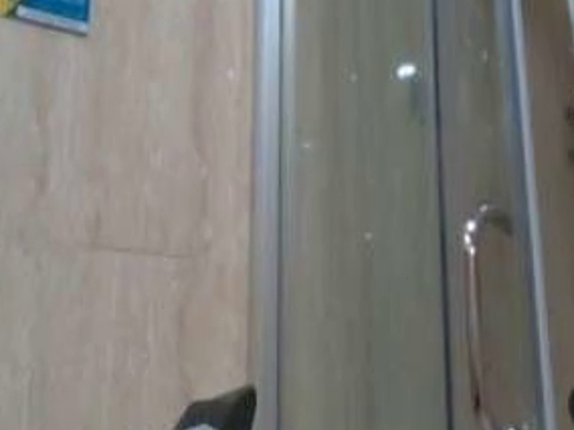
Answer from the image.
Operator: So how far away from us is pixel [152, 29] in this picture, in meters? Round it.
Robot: 0.92 m
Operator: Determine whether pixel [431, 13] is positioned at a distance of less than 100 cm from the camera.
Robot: yes
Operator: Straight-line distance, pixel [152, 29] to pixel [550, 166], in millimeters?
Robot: 752 mm
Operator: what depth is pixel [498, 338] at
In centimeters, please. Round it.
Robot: 51 cm
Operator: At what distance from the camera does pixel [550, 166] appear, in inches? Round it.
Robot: 47 in
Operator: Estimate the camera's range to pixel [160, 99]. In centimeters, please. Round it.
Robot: 91 cm
